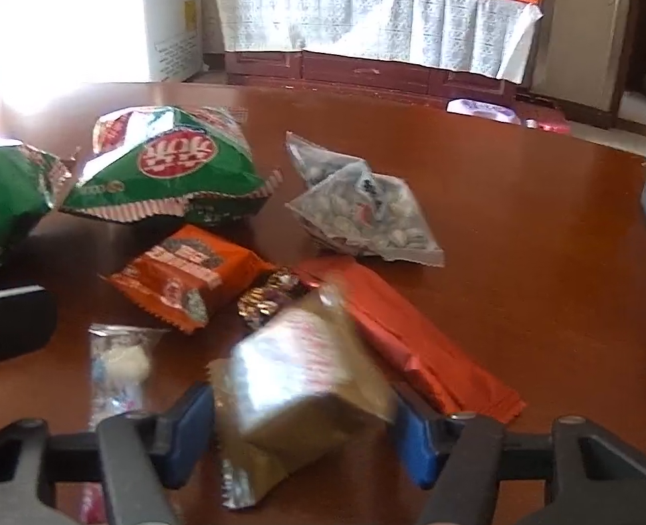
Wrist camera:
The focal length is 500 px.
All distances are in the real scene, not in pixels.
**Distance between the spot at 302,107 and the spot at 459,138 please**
14.6 cm

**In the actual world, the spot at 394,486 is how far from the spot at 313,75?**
191.8 cm

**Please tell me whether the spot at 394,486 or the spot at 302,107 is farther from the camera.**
the spot at 302,107

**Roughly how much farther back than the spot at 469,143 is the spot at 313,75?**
149.4 cm

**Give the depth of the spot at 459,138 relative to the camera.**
39.8 cm

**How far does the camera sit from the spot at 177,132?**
23.9 cm

